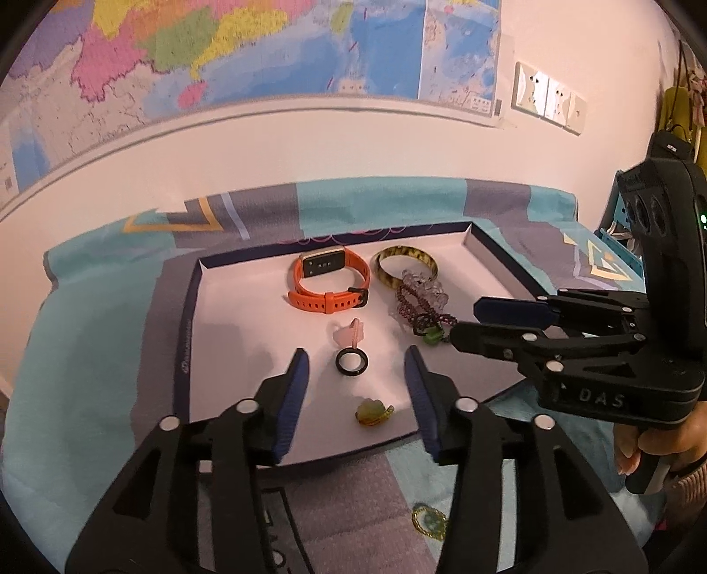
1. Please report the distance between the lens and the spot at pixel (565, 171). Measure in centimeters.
The camera is 43.4 cm from the spot at pixel (565, 171).
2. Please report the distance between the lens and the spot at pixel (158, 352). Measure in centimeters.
The camera is 17.3 cm from the spot at pixel (158, 352).
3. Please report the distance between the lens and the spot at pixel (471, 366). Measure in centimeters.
The camera is 18.4 cm from the spot at pixel (471, 366).
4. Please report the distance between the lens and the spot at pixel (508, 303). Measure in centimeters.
The camera is 15.7 cm from the spot at pixel (508, 303).
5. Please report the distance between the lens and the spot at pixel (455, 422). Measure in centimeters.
The camera is 7.1 cm from the spot at pixel (455, 422).
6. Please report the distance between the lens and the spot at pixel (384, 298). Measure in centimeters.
The camera is 23.4 cm from the spot at pixel (384, 298).
